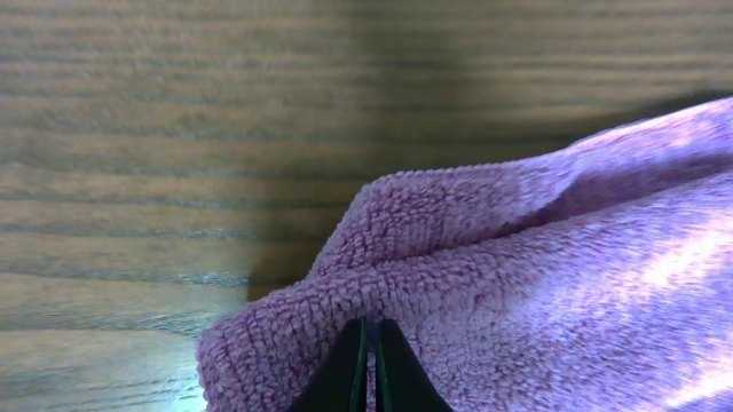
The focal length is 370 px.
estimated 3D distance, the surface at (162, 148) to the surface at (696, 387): 8 inches.
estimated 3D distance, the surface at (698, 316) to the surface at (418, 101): 5 inches.
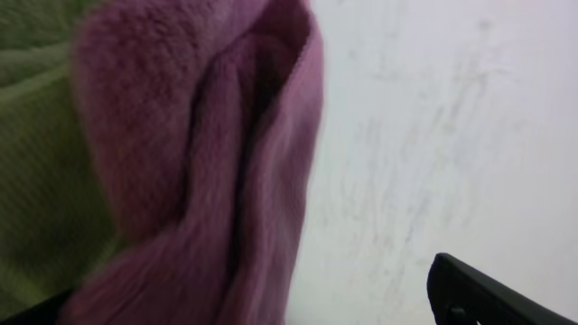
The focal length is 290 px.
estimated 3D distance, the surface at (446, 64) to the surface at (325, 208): 7 inches.
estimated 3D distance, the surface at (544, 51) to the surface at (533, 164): 3 inches.
